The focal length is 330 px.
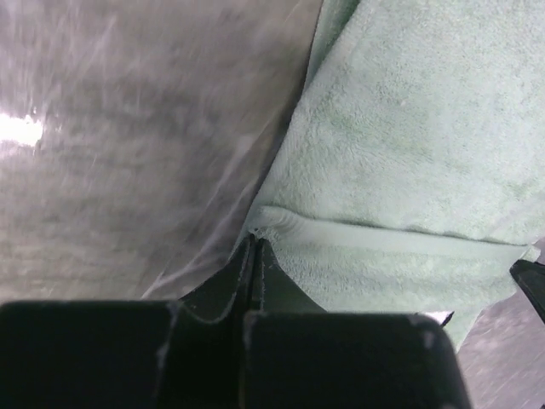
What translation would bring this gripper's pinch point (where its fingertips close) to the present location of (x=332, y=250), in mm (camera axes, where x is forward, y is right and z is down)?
(28, 38, 6)

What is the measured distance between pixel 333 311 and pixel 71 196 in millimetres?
145

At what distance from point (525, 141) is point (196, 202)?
0.657ft

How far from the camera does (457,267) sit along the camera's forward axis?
235 mm

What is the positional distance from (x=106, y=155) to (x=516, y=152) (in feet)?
0.741

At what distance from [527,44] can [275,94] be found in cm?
13.9

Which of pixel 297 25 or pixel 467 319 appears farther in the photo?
pixel 467 319

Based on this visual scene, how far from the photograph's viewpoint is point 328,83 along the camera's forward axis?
5.29 inches

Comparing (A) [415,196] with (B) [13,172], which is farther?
(A) [415,196]

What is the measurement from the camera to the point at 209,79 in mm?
117

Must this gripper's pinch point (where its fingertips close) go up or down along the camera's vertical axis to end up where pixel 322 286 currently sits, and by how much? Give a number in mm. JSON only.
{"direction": "down", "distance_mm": 27}

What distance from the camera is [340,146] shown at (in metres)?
0.150

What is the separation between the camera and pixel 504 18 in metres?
0.154

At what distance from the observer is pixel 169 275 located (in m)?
0.148

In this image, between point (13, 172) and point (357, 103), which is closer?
point (13, 172)

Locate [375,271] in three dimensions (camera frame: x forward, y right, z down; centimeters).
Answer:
(19.8, 6.2, 3.8)

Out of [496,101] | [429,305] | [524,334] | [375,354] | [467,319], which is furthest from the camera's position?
[524,334]

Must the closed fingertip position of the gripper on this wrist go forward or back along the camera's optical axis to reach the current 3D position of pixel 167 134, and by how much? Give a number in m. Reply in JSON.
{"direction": "back", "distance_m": 0.030}

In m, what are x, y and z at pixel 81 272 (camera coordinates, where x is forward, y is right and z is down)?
(0.130, -0.075, 0.026)

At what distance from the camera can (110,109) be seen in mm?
109

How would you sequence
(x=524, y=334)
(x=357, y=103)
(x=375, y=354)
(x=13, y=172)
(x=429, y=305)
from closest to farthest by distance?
(x=375, y=354), (x=13, y=172), (x=357, y=103), (x=429, y=305), (x=524, y=334)

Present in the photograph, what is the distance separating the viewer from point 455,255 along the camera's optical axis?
22.6 centimetres

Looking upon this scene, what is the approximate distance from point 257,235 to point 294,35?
8.4cm

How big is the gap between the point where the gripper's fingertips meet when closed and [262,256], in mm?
30

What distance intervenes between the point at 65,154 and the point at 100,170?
1.2 centimetres

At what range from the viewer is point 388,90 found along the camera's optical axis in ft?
0.483

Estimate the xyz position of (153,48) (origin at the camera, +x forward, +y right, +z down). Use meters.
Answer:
(0.106, -0.038, -0.050)
